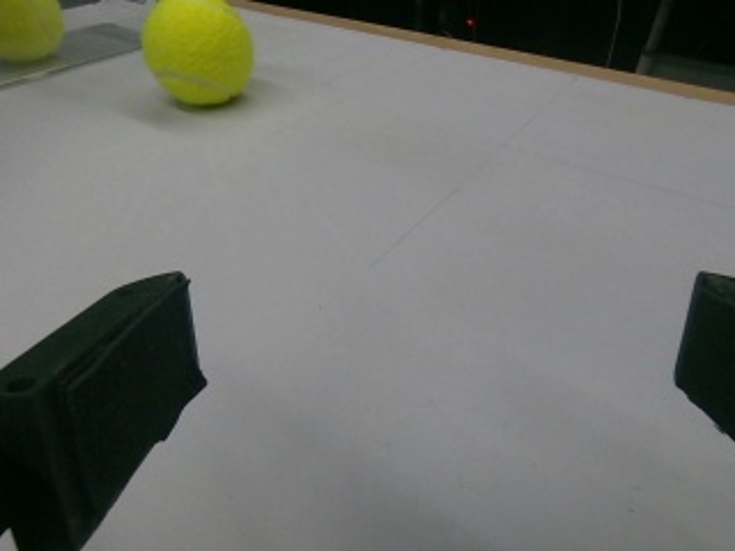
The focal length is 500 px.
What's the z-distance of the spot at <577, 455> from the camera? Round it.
Approx. 14 cm.
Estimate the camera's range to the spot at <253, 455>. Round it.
Approx. 14 cm.
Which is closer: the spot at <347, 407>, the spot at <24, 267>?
The spot at <347, 407>.
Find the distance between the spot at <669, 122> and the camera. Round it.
Approx. 31 cm.
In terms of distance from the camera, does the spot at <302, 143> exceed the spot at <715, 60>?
No.
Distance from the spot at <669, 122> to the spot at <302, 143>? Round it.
Approx. 24 cm.
